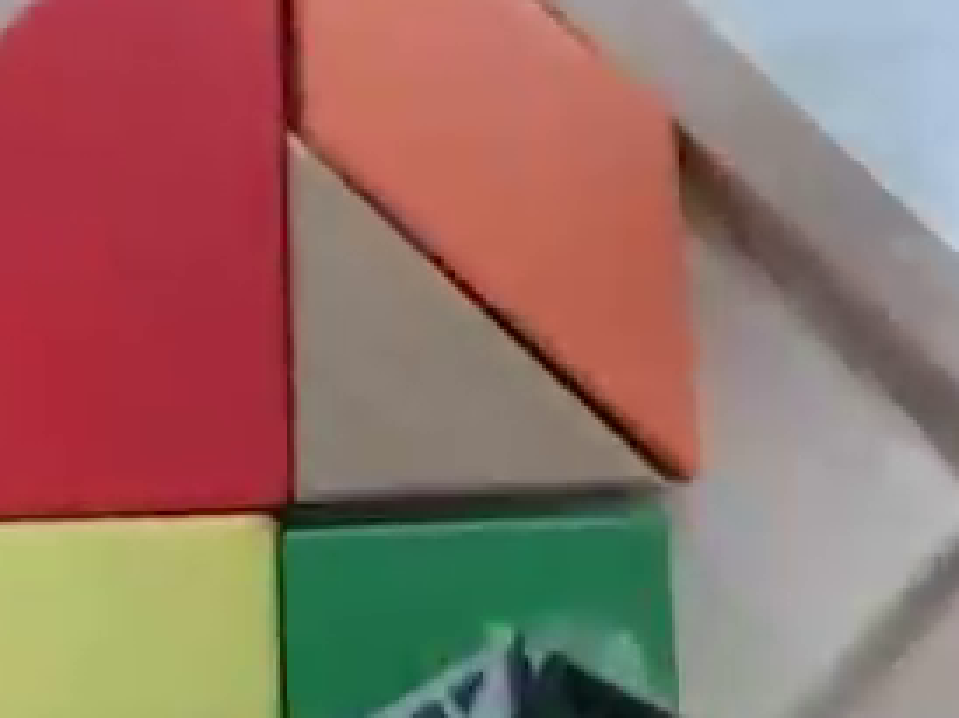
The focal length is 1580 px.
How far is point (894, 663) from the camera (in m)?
0.148
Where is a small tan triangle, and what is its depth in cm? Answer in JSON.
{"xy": [393, 366], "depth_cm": 14.4}
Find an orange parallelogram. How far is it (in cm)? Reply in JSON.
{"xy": [502, 138], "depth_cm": 14.6}
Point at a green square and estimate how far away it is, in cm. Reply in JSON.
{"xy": [453, 593], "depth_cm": 14.2}
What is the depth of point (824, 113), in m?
0.159
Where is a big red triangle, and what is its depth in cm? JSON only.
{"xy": [33, 267], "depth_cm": 14.1}
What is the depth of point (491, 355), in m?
0.145
